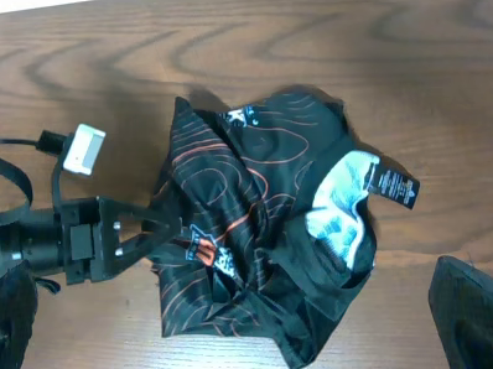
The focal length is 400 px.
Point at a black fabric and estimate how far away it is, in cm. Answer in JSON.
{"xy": [253, 280], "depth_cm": 38.3}
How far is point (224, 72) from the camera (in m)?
0.48
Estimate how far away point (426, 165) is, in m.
0.41
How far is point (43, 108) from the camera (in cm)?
51.8
